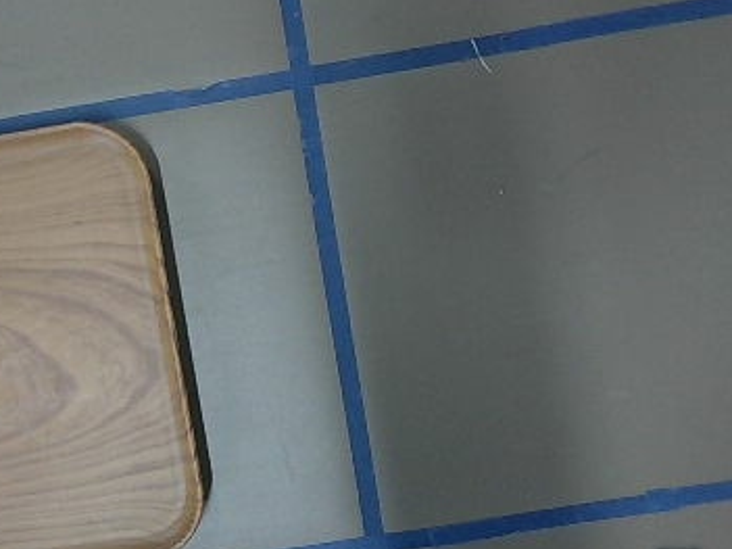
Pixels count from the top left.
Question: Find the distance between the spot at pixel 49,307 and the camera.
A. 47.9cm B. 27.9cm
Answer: A

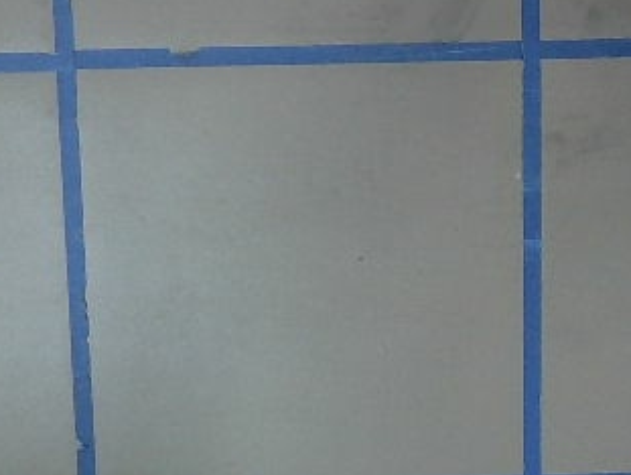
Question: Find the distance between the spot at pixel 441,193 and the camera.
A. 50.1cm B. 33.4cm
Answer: A

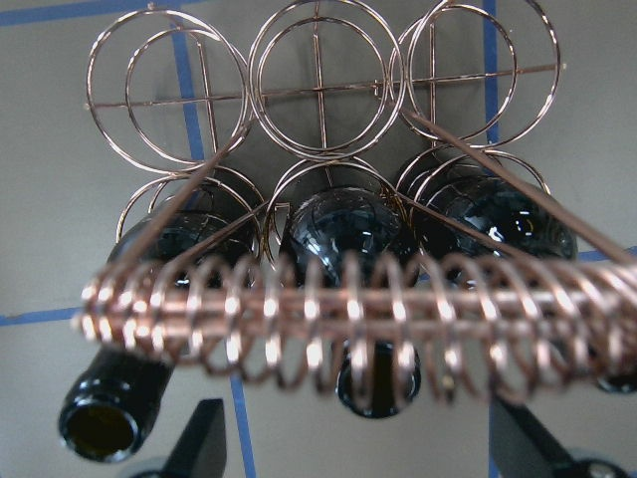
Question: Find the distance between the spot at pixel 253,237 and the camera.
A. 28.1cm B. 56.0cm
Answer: A

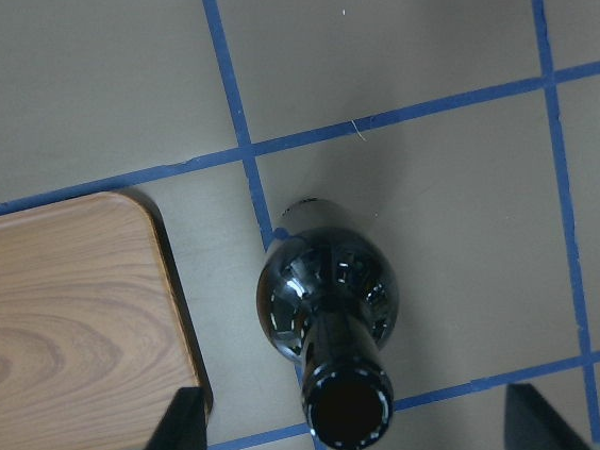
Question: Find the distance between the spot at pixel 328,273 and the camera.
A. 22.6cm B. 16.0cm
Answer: A

